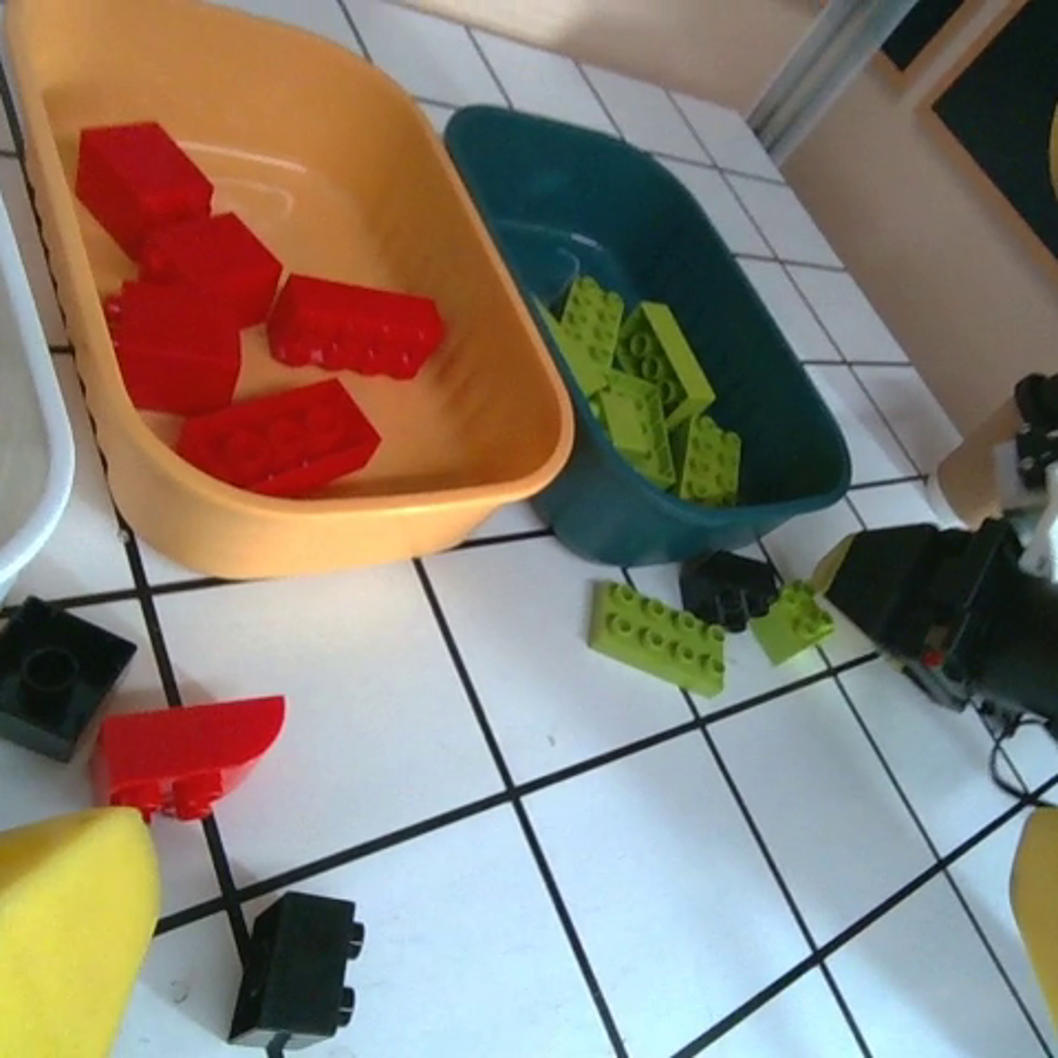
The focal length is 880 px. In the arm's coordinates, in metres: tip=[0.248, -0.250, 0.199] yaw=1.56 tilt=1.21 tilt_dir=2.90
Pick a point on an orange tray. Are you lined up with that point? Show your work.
Orange tray: pixel (510, 375)
Spot straight below the gripper: below the image
Error right in the image ≈ 0.048 m
Error up in the image ≈ 0.240 m
Image right, in the arm's axes = (cos(yaw), sin(yaw)) = (cos(1.56), sin(1.56)) = (0.011, 1.000)
Image up, in the arm's axes = (-sin(yaw), cos(yaw)) = (-1.000, 0.011)
Move = error right × image right + error up × image up = 0.048 × (0.011, 1.000) + 0.240 × (-1.000, 0.011) = (-0.239, 0.051) m
Target = tip + move = (0.248, -0.250) + (-0.239, 0.051) = (0.009, -0.199) m
Length of the move = √((-0.239)² + 0.051²) = 0.244 m
Lined up (within 0.02 m)? 0.244 ≥ 0.02, so no
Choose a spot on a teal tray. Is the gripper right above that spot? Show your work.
Teal tray: pixel (794, 441)
Spot straight below the gripper: below the image
Error right in the image ≈ 0.208 m
Error up in the image ≈ 0.285 m
Image right, in the arm's axes = (cos(yaw), sin(yaw)) = (cos(1.56), sin(1.56)) = (0.011, 1.000)
Image up, in the arm's axes = (-sin(yaw), cos(yaw)) = (-1.000, 0.011)
Move = error right × image right + error up × image up = 0.208 × (0.011, 1.000) + 0.285 × (-1.000, 0.011) = (-0.283, 0.211) m
Target = tip + move = (0.248, -0.250) + (-0.283, 0.211) = (-0.035, -0.039) m
Length of the move = √((-0.283)² + 0.211²) = 0.353 m
Lined up (within 0.02 m)? 0.353 ≥ 0.02, so no
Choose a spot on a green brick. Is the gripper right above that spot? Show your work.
Green brick: pixel (660, 635)
Spot straight below the gripper: below the image
Error right in the image ≈ 0.143 m
Error up in the image ≈ 0.168 m
Image right, in the arm's axes = (cos(yaw), sin(yaw)) = (cos(1.56), sin(1.56)) = (0.011, 1.000)
Image up, in the arm's axes = (-sin(yaw), cos(yaw)) = (-1.000, 0.011)
Move = error right × image right + error up × image up = 0.143 × (0.011, 1.000) + 0.168 × (-1.000, 0.011) = (-0.166, 0.145) m
Target = tip + move = (0.248, -0.250) + (-0.166, 0.145) = (0.082, -0.105) m
Length of the move = √((-0.166)² + 0.145²) = 0.220 m
Lined up (within 0.02 m)? 0.220 ≥ 0.02, so no
